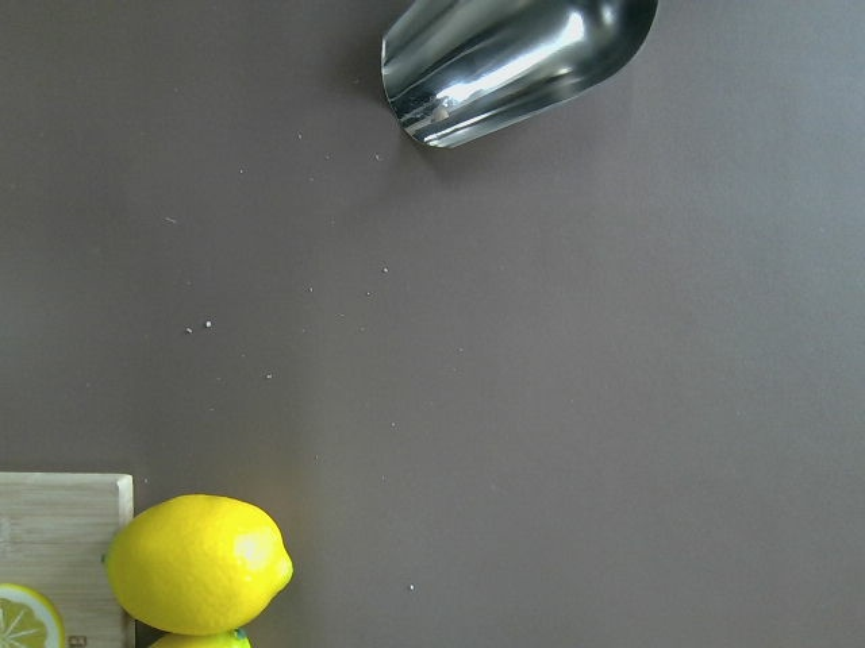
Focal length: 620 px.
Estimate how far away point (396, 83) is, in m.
0.34
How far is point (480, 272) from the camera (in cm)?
35.5
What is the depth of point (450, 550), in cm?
36.1
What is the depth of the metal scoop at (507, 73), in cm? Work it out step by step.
Real span ≈ 12.0 cm
Endpoints: (383, 73), (614, 73)
Apparent span = 614 − 383 = 231 px
Distance from the camera = focal length × real span / apparent span = 620 × 12.0 / 231 = 32.2 cm
